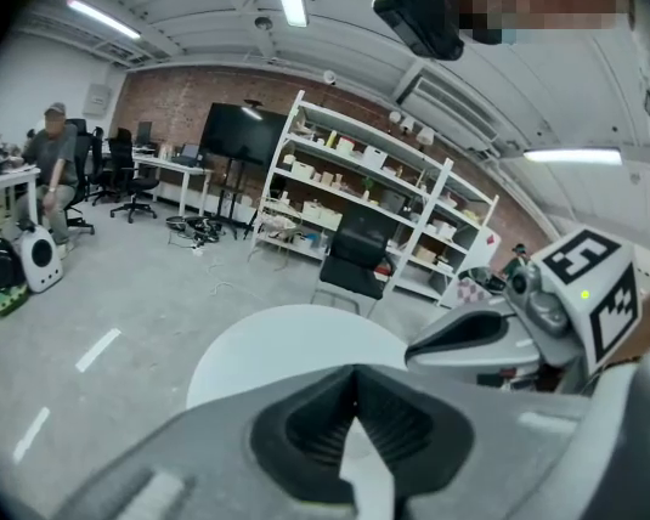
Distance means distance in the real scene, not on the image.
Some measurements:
need distance the spot at <188, 293> to the spot at <318, 284>
Answer:
1.13 meters
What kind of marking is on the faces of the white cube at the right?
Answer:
It has black-and-white square patterns that look like fiducial markers.
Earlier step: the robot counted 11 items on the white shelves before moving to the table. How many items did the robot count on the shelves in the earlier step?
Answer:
It counted 11 items on the shelves.
How much is the distance from the spot at <312, 289> to the black chair near <354, 252>?
Answer:
0.56 meters
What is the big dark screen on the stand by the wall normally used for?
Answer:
Showing videos or presentations
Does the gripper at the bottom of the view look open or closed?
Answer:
The dark fingers look open, spread apart in a V shape.
